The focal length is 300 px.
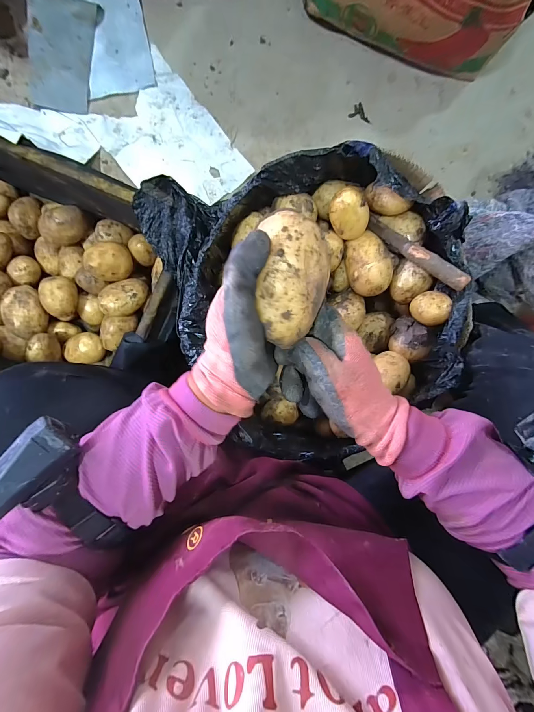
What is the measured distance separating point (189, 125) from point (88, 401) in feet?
2.260

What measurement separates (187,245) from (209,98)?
496 mm

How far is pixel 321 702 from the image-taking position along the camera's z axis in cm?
15.4

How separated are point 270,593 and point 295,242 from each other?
0.261 m

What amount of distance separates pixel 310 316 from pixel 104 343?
53.0 cm

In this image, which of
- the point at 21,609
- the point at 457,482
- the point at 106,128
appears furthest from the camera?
the point at 106,128

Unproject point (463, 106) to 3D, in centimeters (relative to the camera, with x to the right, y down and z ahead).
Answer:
(46.6, -59.1, 70.1)

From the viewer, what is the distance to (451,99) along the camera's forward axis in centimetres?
70.3

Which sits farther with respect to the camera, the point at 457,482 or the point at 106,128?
the point at 106,128

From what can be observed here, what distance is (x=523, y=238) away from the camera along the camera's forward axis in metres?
0.443

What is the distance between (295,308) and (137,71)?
828mm

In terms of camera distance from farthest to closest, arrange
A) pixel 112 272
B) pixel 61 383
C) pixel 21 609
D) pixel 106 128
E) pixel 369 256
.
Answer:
pixel 106 128 > pixel 112 272 > pixel 369 256 > pixel 61 383 > pixel 21 609

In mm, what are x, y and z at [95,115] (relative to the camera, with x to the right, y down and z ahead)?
(-392, -550, 679)

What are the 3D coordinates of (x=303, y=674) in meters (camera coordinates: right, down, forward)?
(0.020, 0.174, 0.161)

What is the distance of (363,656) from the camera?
18.4 centimetres

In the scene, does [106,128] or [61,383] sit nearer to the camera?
[61,383]

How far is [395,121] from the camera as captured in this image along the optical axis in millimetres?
706

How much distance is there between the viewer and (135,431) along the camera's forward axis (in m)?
0.234

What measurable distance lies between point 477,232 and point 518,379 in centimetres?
27.8

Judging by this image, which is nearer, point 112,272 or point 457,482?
point 457,482

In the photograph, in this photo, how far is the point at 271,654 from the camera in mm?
164

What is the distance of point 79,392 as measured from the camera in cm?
31.1

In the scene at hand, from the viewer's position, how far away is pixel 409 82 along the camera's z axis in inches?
27.70
